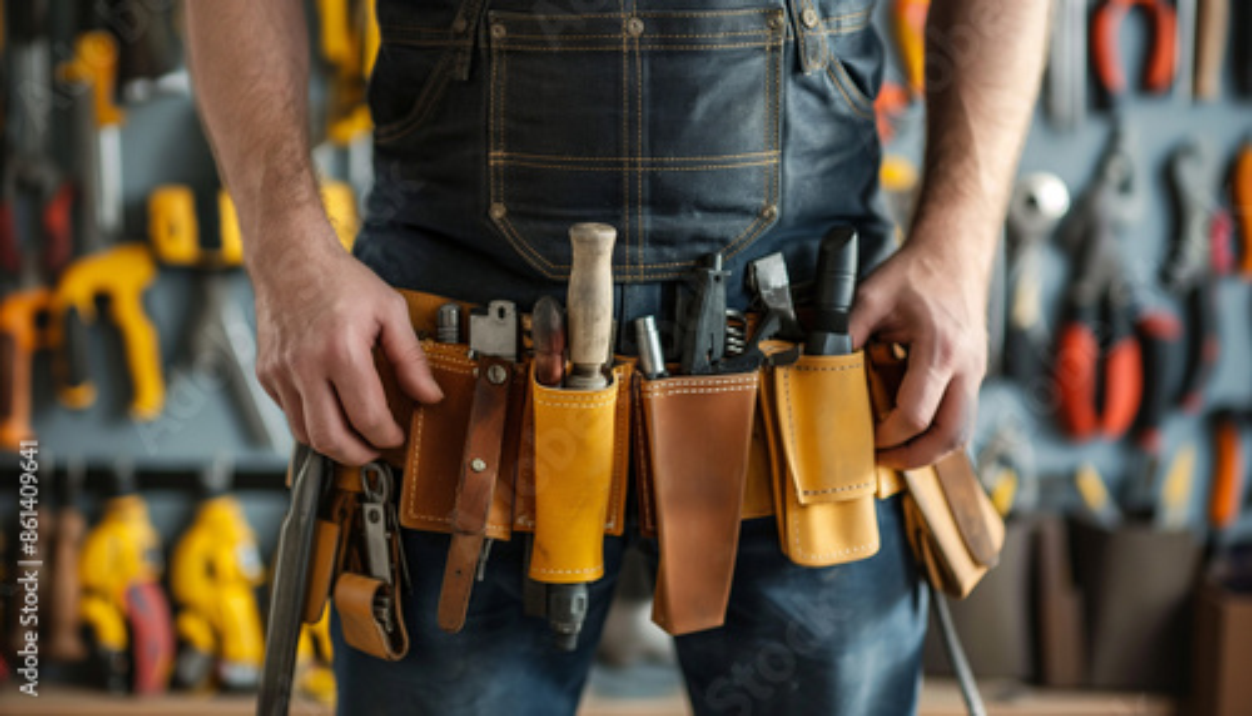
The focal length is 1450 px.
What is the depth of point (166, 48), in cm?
137.2
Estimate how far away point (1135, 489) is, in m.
1.44
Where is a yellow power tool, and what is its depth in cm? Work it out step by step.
Location: (126, 597)
Endpoints: (116, 496), (138, 692)
Size in the image = sqrt((138 - 116)**2 + (692 - 496)**2) = 197 px
Actual size ~ 18.7 cm
Depth = focal length * actual size / size in the image = 1450 * 18.7 / 197 = 137.6 cm
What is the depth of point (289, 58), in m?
0.72
